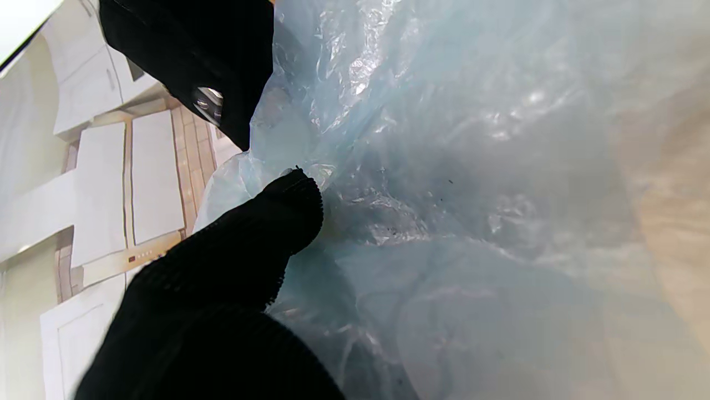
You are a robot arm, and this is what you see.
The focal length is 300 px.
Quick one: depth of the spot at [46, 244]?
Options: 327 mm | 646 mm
646 mm
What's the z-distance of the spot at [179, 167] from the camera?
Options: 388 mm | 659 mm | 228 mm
659 mm
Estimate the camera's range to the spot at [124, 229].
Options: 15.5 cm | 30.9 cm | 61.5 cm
61.5 cm
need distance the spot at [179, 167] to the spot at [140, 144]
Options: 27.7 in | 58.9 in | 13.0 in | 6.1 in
6.1 in
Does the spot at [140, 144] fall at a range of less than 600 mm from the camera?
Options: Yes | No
No
